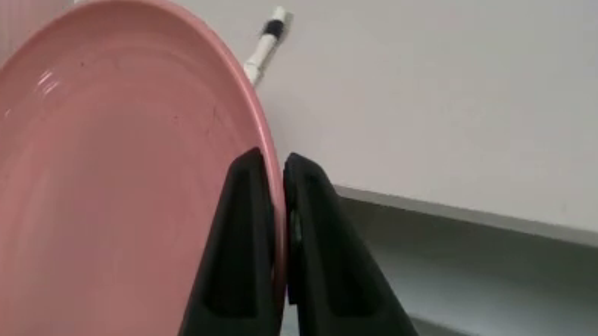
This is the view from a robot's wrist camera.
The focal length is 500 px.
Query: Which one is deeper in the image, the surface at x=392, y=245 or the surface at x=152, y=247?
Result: the surface at x=392, y=245
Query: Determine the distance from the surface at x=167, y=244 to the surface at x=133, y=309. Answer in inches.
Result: 1.0 inches
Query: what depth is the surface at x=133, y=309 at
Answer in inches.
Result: 6.1 inches
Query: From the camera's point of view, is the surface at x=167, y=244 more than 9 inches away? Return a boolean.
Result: false
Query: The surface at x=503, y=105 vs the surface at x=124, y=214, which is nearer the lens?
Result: the surface at x=124, y=214
